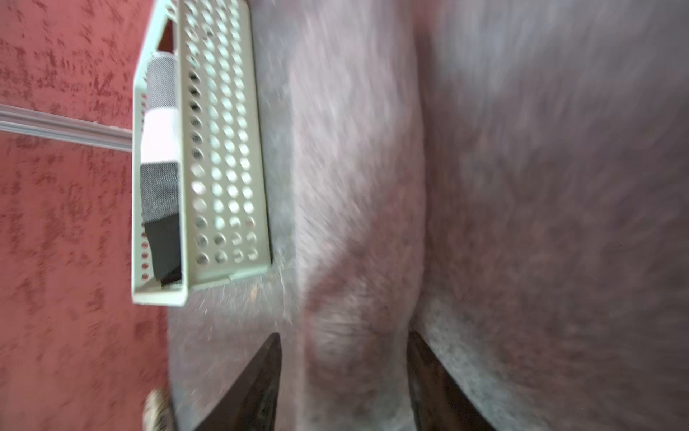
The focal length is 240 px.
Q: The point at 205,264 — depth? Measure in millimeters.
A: Approximately 206 mm
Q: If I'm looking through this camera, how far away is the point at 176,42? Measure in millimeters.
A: Approximately 231 mm
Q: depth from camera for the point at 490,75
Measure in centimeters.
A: Approximately 12.1 cm
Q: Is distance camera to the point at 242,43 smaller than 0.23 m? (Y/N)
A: N
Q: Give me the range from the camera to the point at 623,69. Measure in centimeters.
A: Approximately 9.2 cm
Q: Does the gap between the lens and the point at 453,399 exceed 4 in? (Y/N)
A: N
